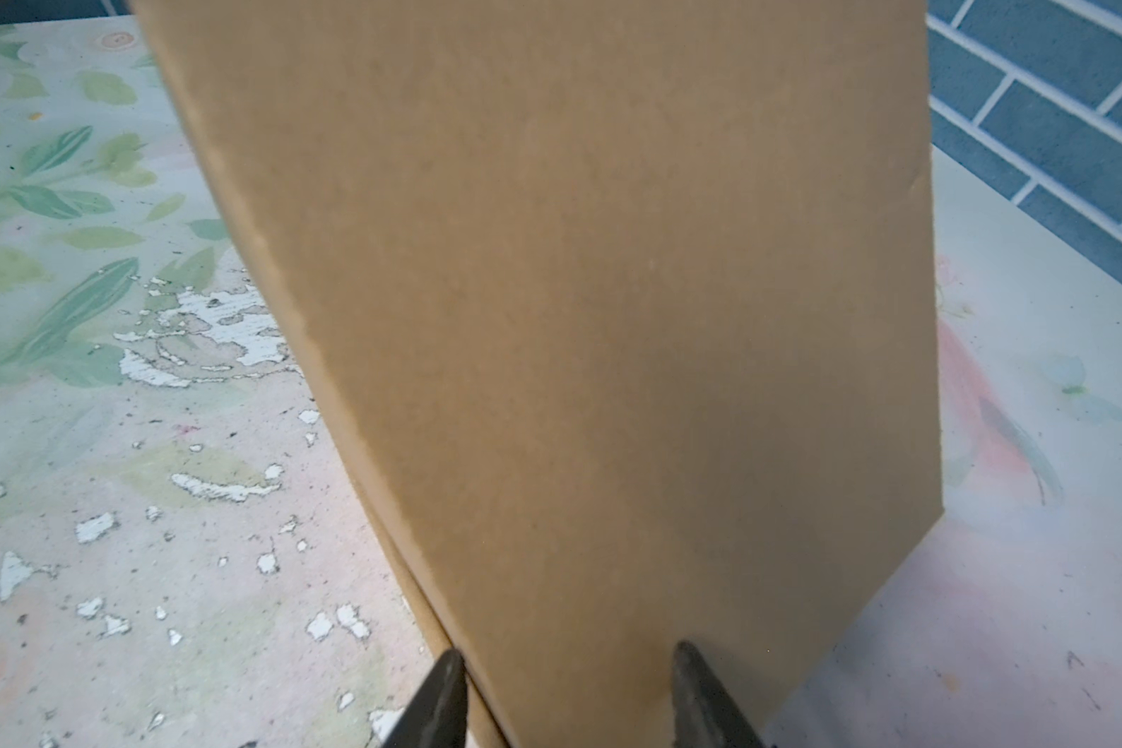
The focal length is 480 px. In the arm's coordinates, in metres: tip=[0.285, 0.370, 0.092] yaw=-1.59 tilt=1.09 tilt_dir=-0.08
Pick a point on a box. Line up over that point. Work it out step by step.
Box: at (570, 178)
Going straight down, the gripper lands at: (555, 671)
Gap right in the picture: about -0.003 m
Gap up in the picture: about 0.057 m
Picture right, in the arm's axes = (cos(yaw), sin(yaw)) = (cos(-1.59), sin(-1.59)) = (-0.019, -1.000)
Picture up, in the arm's axes = (-sin(yaw), cos(yaw)) = (1.000, -0.019)
Move = gap right * picture right + gap up * picture up = -0.003 * (-0.019, -1.000) + 0.057 * (1.000, -0.019) = (0.057, 0.002) m
Goal = tip + move = (0.285, 0.370) + (0.057, 0.002) = (0.342, 0.372) m
Distance to move = sqrt(0.057^2 + 0.002^2) = 0.057 m
Lined up to begin with (within 0.02 m)? 0.057 >= 0.02, so no
